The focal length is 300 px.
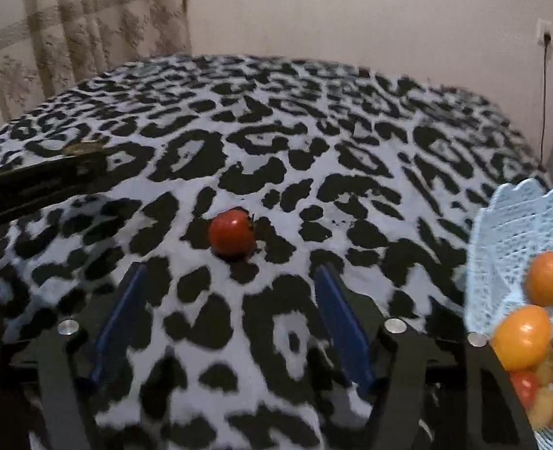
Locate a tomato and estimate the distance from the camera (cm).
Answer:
[231, 235], 17.9 cm

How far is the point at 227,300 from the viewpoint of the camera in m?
0.171

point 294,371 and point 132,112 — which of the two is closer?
point 294,371

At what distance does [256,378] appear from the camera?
0.460 feet

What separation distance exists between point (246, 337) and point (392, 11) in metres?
1.110

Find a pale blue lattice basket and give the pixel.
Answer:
(525, 223)

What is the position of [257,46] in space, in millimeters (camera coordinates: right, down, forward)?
(-56, -707, 1047)

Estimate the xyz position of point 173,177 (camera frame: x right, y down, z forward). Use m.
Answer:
(-0.087, -0.040, 0.241)

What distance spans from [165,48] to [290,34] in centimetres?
53.8

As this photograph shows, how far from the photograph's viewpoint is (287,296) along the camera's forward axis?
17.3 centimetres

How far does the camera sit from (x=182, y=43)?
1.063 meters

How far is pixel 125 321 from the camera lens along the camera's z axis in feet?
0.280

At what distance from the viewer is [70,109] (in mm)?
327

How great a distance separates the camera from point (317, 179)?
9.40 inches

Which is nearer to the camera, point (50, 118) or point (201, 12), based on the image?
point (50, 118)

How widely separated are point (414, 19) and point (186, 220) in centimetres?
107.3

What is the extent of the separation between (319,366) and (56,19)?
2.679 feet

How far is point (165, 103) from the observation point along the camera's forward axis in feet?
1.088

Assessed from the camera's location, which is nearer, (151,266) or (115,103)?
(151,266)
